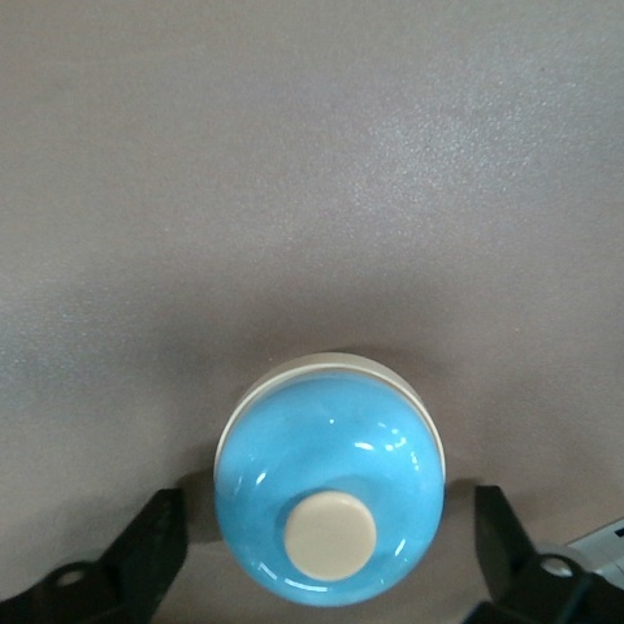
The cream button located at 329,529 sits 57mm from the gripper's fingertips.
